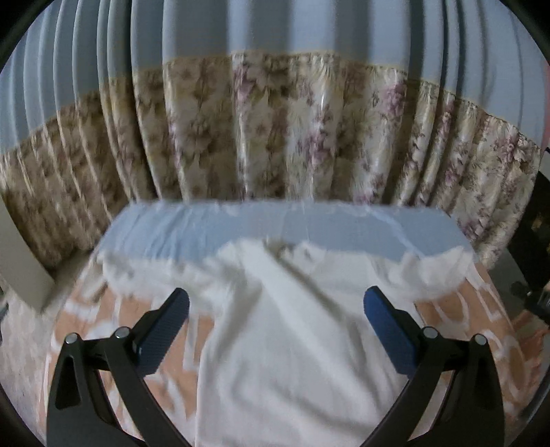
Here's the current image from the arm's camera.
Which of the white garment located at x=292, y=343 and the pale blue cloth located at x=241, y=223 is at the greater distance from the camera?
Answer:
the pale blue cloth
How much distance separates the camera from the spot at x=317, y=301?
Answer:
11 in.
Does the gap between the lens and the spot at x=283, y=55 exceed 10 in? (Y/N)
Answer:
Y
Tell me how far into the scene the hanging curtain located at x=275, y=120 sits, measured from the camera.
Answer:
It's roughly 25 in from the lens.
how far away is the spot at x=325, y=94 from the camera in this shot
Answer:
It's 19 in away.
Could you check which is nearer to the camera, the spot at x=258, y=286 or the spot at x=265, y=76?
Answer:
That's the spot at x=258, y=286.
